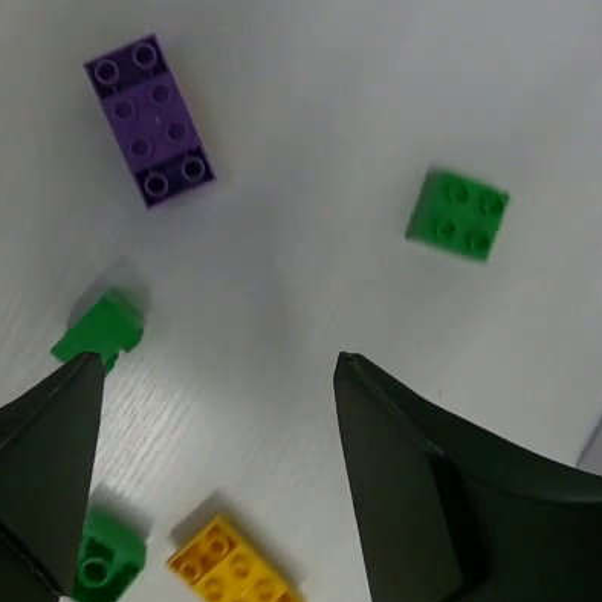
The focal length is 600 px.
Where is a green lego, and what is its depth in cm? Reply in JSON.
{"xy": [459, 210], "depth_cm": 25.4}
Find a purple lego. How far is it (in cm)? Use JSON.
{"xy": [136, 89], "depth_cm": 23.8}
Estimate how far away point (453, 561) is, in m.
0.077
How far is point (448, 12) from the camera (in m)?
0.261
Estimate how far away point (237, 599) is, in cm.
26.4
